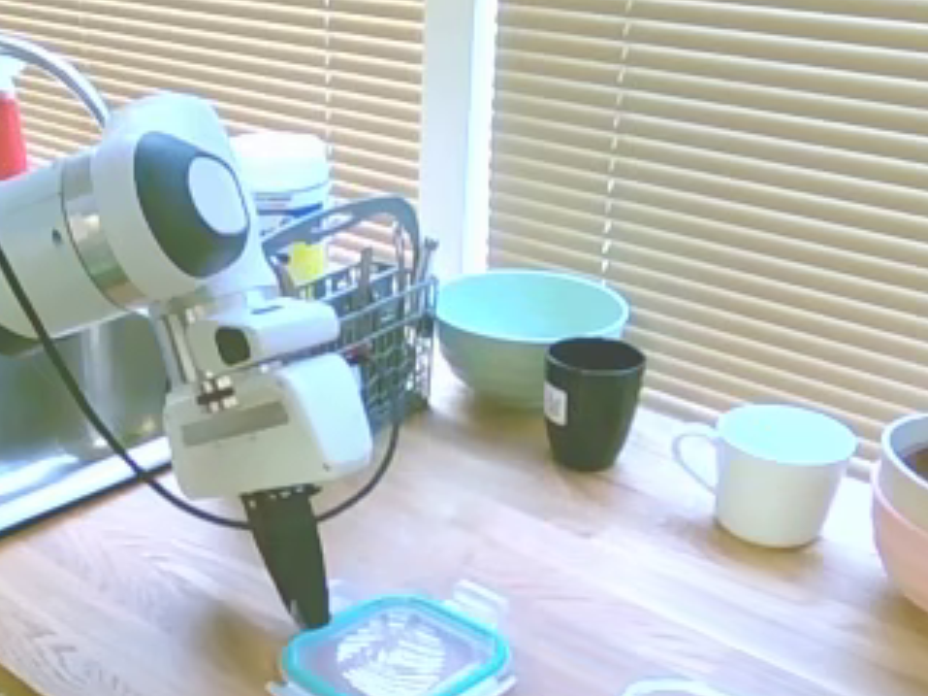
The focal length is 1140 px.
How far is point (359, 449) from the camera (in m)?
0.689
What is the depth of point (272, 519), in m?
0.763
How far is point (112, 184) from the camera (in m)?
0.613
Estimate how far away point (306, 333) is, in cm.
68.7
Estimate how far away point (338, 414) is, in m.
0.683
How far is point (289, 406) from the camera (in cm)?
68.6
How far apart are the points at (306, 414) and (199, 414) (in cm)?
13.8
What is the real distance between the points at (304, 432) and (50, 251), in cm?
17.6
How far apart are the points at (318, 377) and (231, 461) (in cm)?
11.4
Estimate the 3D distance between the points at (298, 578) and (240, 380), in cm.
14.1
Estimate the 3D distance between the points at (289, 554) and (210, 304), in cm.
17.1
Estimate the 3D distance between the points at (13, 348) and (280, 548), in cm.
21.4
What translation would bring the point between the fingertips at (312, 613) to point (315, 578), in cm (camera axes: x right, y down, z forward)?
0.2, -2.5, -1.2
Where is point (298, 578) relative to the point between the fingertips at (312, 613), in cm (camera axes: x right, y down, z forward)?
-0.9, -2.5, -2.1
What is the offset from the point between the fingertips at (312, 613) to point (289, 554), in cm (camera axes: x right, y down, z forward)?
-1.5, -4.1, -2.3
